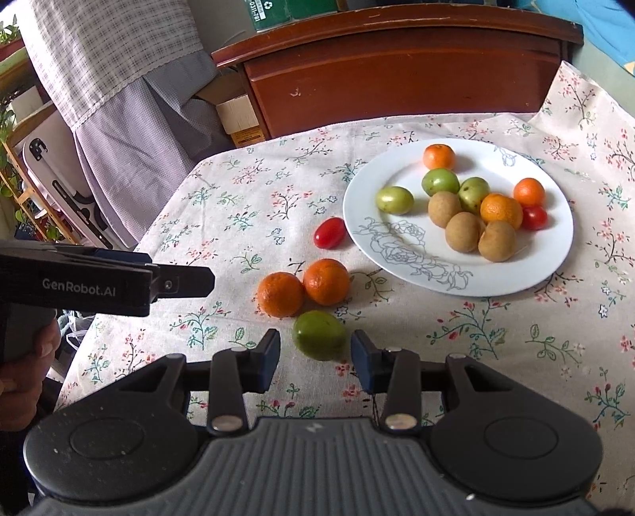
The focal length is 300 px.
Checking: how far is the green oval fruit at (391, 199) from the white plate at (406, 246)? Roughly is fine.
around 4 cm

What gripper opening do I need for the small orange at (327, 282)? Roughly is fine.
around 3 cm

